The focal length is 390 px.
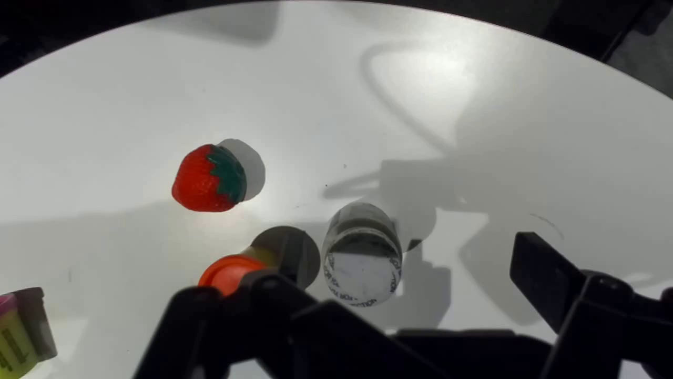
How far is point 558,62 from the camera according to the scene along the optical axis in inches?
10.05

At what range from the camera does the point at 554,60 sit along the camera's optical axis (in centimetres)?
25.5

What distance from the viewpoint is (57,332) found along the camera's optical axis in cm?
30.2

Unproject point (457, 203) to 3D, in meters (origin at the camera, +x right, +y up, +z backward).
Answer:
(0.083, -0.008, -0.271)

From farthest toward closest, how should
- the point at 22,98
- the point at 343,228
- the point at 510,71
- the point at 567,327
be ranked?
the point at 22,98 → the point at 510,71 → the point at 343,228 → the point at 567,327

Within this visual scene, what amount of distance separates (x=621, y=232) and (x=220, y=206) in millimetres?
272

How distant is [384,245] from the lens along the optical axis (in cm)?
19.3

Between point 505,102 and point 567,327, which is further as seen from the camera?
point 505,102

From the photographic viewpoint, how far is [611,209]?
26.6cm

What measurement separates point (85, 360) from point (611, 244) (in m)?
0.403

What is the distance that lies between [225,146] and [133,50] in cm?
9.2

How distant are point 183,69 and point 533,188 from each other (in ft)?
0.843

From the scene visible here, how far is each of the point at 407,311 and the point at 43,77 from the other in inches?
12.28

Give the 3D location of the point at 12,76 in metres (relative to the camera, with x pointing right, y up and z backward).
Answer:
(-0.235, 0.083, -0.278)

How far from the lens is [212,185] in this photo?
0.772ft

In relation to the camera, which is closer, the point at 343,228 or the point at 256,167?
the point at 343,228

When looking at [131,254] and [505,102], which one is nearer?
[505,102]

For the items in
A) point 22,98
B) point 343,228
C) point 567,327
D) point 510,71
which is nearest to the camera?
point 567,327

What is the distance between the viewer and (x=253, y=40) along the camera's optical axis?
26.5 centimetres

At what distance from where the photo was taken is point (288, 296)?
109 millimetres

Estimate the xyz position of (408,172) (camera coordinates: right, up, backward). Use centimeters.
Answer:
(4.9, 1.4, -27.0)

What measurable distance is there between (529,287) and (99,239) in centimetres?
29.0

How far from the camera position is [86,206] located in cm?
28.7
